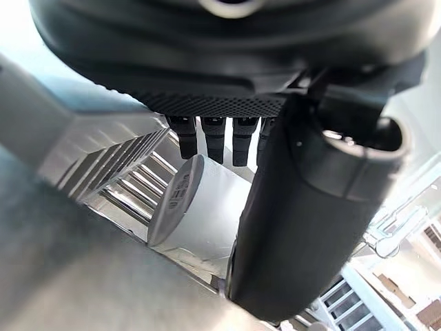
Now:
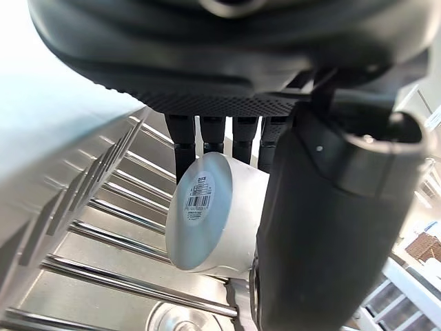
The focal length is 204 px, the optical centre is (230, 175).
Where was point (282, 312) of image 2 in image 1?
on the gripper
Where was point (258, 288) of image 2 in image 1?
on the gripper
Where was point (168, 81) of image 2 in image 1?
on the gripper
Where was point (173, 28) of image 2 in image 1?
on the gripper
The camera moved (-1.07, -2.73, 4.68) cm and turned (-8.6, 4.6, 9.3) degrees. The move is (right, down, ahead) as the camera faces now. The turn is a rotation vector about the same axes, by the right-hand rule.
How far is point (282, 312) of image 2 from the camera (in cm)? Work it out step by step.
Match in image 1: it moves with the camera, so can't triangulate
Estimated depth ≈ 6.4 cm
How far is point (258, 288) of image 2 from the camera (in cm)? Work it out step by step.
Match in image 1: it moves with the camera, so can't triangulate
Estimated depth ≈ 7.3 cm
